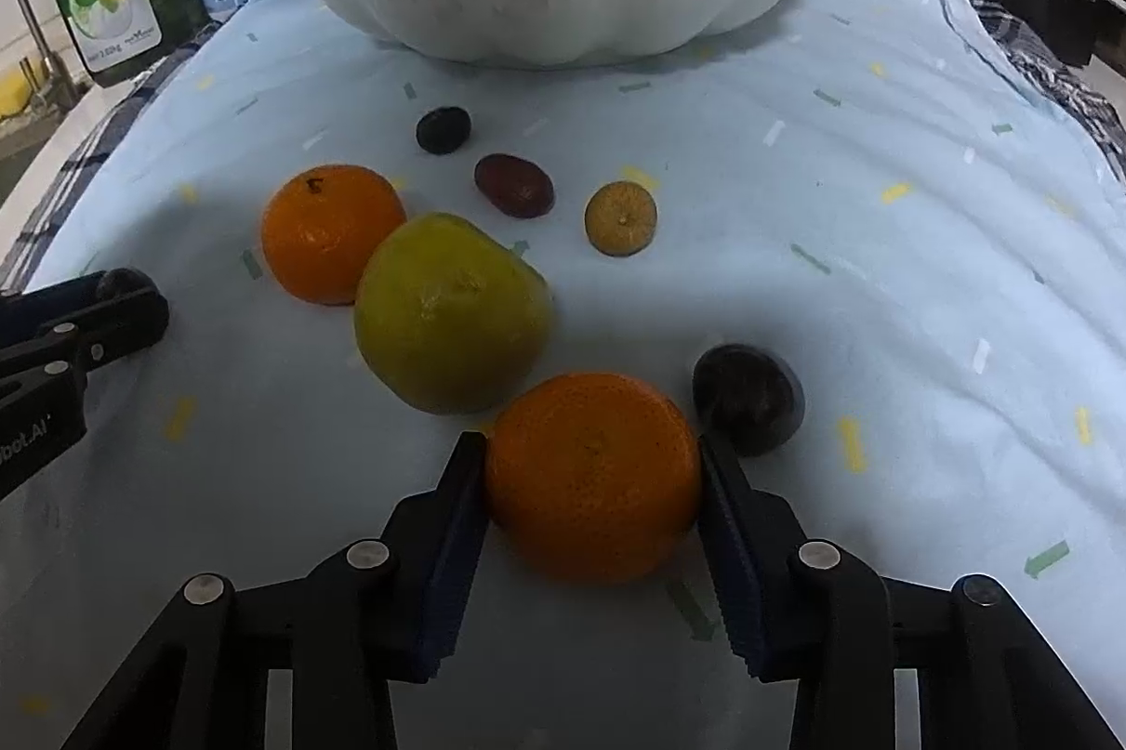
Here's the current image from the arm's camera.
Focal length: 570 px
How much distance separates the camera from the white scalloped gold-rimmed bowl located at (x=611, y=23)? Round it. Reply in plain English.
Looking through the camera, the white scalloped gold-rimmed bowl located at (x=611, y=23) is about 20 cm away.

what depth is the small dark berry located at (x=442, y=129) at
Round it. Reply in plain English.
Relative to the camera, the small dark berry located at (x=442, y=129) sits at a depth of 21 cm.

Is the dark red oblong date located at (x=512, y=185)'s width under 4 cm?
Yes.

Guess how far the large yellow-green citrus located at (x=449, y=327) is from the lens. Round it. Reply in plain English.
From the lens, the large yellow-green citrus located at (x=449, y=327) is about 12 cm away.

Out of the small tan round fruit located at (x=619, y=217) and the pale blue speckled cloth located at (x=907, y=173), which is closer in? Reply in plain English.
Depth-wise, of the small tan round fruit located at (x=619, y=217) and the pale blue speckled cloth located at (x=907, y=173), the nearer is the small tan round fruit.

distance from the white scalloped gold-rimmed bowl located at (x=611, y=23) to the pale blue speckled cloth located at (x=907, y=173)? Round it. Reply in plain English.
Between the white scalloped gold-rimmed bowl located at (x=611, y=23) and the pale blue speckled cloth located at (x=907, y=173), the distance is 13 cm.

